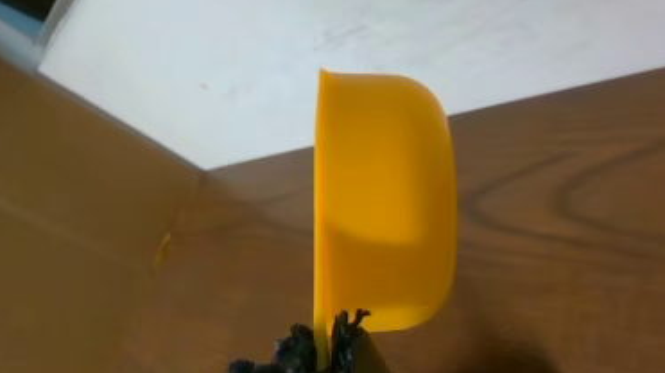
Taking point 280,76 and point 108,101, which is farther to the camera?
point 108,101

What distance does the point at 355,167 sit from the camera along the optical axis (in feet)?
0.359

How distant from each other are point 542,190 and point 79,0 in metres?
0.575

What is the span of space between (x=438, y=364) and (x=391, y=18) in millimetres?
282

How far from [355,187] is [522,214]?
1.251ft

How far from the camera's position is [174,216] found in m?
1.081

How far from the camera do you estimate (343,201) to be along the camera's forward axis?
0.107 meters

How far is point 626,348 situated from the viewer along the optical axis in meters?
0.350

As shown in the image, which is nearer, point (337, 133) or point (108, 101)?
point (337, 133)

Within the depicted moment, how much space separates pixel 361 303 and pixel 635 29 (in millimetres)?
388

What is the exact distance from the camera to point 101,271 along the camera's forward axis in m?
1.006

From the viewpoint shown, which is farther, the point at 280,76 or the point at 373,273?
the point at 280,76

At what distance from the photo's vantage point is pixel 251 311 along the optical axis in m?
0.712

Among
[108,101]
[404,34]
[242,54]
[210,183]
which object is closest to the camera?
[404,34]

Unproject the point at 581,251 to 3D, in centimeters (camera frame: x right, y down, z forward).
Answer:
(17.0, 4.4, 40.5)

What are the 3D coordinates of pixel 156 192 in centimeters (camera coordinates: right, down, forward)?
(-32.6, 1.1, 106.7)

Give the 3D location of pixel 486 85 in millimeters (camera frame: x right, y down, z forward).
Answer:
(138, -91, 526)

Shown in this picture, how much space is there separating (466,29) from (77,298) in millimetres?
812

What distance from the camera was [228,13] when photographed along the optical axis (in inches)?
22.83

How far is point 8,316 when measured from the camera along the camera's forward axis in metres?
0.919

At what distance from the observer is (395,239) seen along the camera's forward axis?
0.106 metres

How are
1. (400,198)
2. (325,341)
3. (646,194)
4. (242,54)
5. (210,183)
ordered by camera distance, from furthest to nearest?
(210,183) > (242,54) > (646,194) > (400,198) > (325,341)

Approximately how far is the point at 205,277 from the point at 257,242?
132 millimetres
